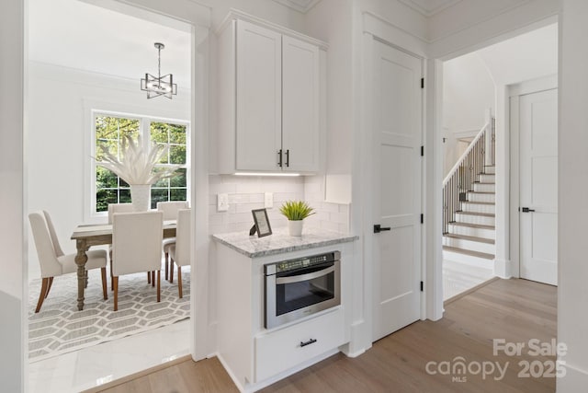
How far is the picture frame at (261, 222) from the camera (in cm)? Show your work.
Edge pixels: (260, 208), (260, 237)
Physical span ≈ 22.0 cm
Span in pixels = 237 - 208 = 29 px
Focal length ≈ 290 px
Depth = focal length · physical span / span in pixels = 290 · 22.0 / 29 = 220.0 cm
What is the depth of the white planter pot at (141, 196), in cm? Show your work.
Edge pixels: (140, 184), (140, 211)
Physical span ≈ 32.4 cm
Span in pixels = 211 - 184 = 27 px
Depth = focal length · physical span / span in pixels = 290 · 32.4 / 27 = 348.0 cm
